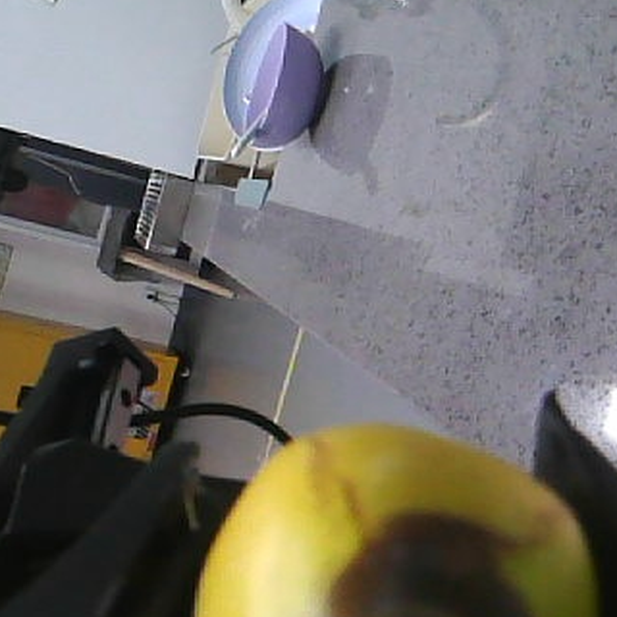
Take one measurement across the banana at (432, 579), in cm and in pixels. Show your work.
Real size ≈ 3.3 cm
Opposite edges: (201, 579), (594, 579)
Size in pixels = 594 - 201 = 393 px
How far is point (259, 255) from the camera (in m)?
1.03
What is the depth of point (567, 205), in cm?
44.7
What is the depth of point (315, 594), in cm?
7.1
